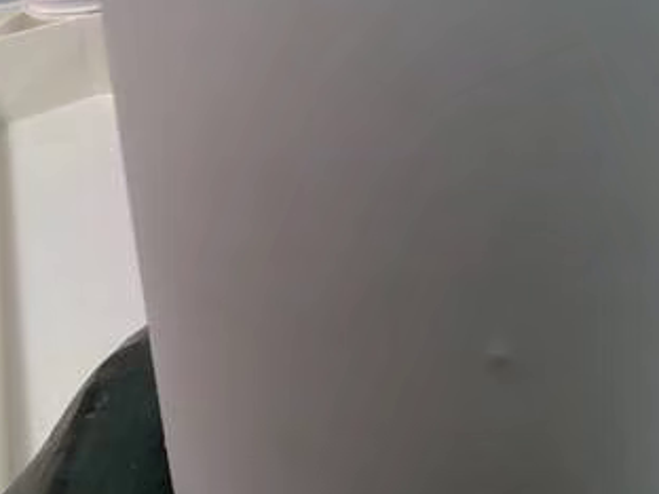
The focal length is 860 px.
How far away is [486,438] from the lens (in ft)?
0.17

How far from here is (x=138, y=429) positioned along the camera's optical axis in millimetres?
65

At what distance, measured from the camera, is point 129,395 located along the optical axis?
0.07 m

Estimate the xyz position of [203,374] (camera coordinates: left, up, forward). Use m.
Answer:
(0.008, -0.008, 0.055)

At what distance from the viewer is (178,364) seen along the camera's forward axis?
0.06 metres

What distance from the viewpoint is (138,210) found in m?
0.06

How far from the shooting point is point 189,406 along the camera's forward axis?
0.06m

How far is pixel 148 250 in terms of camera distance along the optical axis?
2.23 inches

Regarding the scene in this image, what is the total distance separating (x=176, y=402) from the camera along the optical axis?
58 millimetres

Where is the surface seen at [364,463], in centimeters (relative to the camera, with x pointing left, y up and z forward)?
(-0.2, -1.3, 5.2)

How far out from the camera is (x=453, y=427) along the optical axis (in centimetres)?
5.2

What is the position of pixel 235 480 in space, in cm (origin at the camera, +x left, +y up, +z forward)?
(0.6, -1.5, 5.6)
